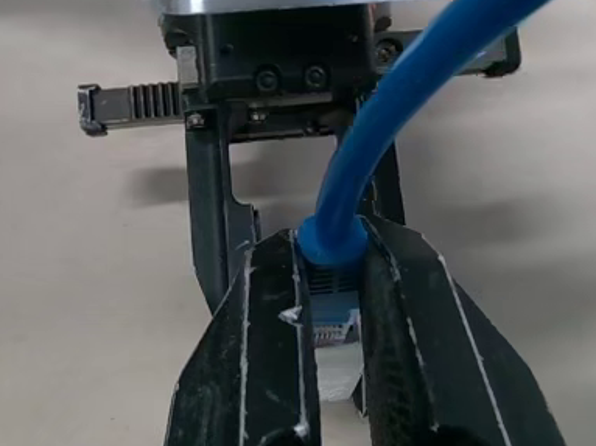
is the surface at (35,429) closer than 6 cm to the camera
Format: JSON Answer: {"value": false}
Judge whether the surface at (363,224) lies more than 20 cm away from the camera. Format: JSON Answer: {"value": false}
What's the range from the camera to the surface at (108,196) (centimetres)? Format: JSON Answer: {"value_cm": 16.6}
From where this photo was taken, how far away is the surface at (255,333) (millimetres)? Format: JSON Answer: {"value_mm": 69}
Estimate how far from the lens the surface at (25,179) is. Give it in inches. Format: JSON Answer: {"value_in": 6.6}
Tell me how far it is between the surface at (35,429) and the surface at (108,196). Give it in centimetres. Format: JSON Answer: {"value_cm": 6.2}
